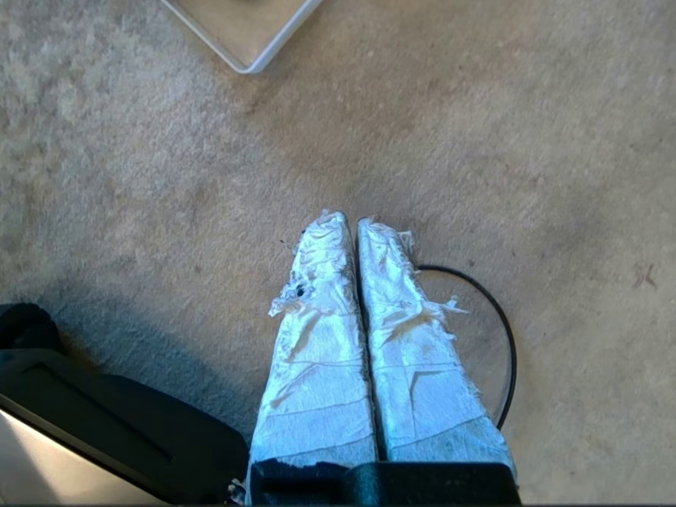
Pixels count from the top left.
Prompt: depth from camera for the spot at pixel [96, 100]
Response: 495 millimetres.

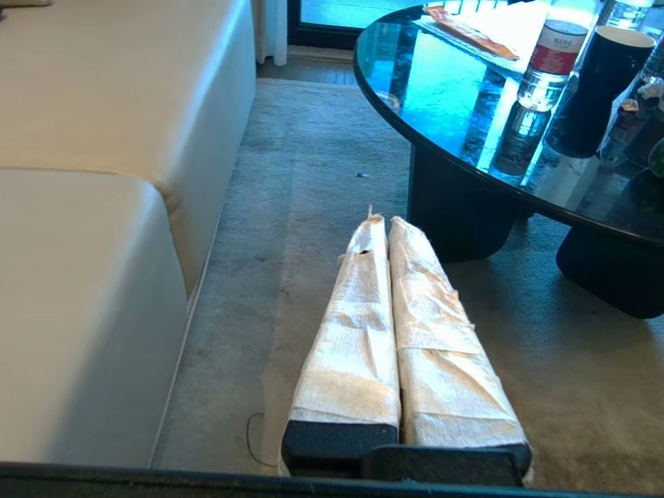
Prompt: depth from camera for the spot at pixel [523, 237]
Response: 1153 millimetres.

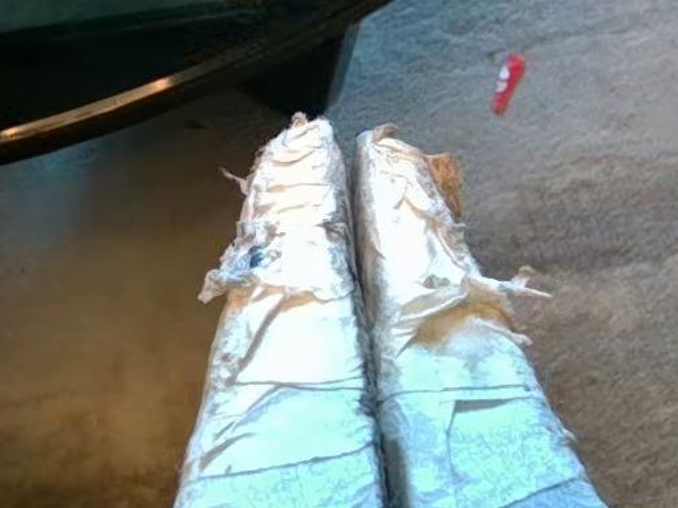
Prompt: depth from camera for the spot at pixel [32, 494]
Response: 674 millimetres.

